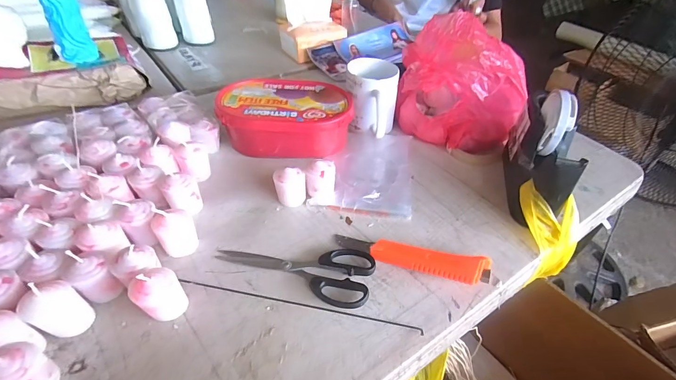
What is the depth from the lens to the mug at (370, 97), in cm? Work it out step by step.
Edge pixels: (377, 58), (377, 138)
True size across the line of sight ≈ 12.4 cm
Size in pixels = 138 − 58 = 80 px
Focal length ≈ 350 px
Depth = focal length × true size / size in pixels = 350 × 12.4 / 80 = 54.2 cm
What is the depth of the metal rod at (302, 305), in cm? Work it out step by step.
Edge pixels: (182, 279), (424, 333)
True size across the line of sight ≈ 25.4 cm
Size in pixels = √((424 − 182)² + (333 − 279)²) = 248 px
Depth = focal length × true size / size in pixels = 350 × 25.4 / 248 = 35.8 cm
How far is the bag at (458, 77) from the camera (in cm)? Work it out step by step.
Edge pixels: (460, 10), (460, 150)
True size across the line of sight ≈ 22.4 cm
Size in pixels = 150 − 10 = 140 px
Depth = focal length × true size / size in pixels = 350 × 22.4 / 140 = 56.0 cm
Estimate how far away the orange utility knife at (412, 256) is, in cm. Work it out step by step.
Edge pixels: (338, 244), (491, 270)
True size across the line of sight ≈ 17.5 cm
Size in pixels = √((491 − 338)² + (270 − 244)²) = 155 px
Depth = focal length × true size / size in pixels = 350 × 17.5 / 155 = 39.5 cm
